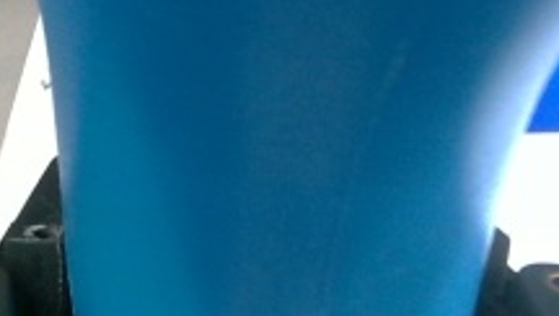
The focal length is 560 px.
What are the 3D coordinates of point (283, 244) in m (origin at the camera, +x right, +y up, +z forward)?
(0.000, -0.008, 0.055)

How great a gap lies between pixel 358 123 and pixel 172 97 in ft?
0.052

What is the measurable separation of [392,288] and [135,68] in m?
0.035

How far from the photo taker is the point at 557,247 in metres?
0.249

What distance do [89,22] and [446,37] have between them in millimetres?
29

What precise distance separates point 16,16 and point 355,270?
6.264 feet

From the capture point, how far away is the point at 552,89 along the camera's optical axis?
0.930 ft

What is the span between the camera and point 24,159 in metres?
0.254

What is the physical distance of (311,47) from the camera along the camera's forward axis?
0.148ft

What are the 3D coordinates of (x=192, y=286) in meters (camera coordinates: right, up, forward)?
(-0.009, -0.013, 0.057)

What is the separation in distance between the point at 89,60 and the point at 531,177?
0.265 m

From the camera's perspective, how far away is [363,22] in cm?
4.5

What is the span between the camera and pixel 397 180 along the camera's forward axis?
0.054 meters

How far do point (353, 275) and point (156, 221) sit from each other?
0.020 meters

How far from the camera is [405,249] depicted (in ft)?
0.195

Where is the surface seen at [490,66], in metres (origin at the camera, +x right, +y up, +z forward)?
(0.017, 0.008, 0.051)

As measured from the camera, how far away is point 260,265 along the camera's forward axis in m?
0.056

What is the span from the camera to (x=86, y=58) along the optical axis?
4.8cm
